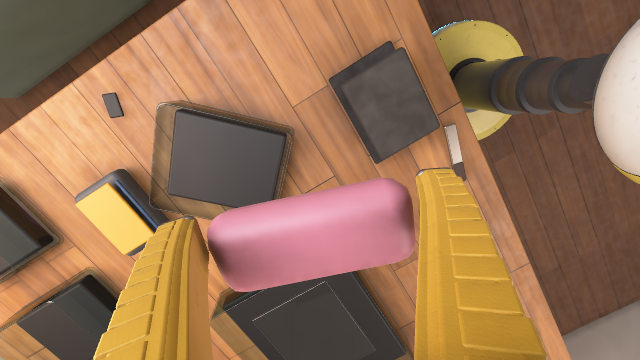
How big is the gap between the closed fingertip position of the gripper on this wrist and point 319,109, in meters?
0.510

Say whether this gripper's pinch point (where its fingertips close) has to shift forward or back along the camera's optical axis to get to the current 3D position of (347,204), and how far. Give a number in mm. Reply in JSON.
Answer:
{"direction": "back", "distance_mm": 26}

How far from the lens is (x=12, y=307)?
760 millimetres

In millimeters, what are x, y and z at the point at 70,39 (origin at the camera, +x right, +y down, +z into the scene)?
(-956, -538, 1123)

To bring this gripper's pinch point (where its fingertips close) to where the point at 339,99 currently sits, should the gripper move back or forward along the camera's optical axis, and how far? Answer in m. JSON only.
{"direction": "forward", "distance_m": 0.465}

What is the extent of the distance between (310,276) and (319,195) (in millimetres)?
44

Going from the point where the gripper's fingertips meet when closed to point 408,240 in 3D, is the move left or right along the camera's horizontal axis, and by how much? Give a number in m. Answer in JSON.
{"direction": "right", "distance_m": 0.051}

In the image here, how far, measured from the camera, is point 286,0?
578 millimetres

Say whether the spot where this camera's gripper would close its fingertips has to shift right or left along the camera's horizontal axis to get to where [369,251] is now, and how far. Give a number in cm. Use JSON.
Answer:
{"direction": "right", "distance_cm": 3.1}

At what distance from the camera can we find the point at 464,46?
1.063 metres

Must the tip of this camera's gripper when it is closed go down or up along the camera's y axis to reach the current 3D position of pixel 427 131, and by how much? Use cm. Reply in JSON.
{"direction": "up", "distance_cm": 11.9}

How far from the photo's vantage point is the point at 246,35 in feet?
1.948

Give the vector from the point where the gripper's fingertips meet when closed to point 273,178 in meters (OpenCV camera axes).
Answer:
(-0.096, -0.023, 0.474)

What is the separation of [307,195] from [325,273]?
0.043 meters

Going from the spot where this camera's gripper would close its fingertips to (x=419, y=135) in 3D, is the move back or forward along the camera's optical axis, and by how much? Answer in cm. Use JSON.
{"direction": "forward", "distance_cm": 43.6}

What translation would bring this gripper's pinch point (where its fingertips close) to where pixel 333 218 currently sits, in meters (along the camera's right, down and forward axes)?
(0.013, -0.001, -0.026)

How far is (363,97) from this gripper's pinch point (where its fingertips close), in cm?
45.5

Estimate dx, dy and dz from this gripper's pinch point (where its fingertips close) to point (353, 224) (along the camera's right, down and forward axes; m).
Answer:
(0.022, 0.002, -0.026)

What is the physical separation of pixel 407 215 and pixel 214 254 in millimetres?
99

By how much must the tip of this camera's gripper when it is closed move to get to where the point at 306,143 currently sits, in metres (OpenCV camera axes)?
(-0.025, -0.103, 0.501)
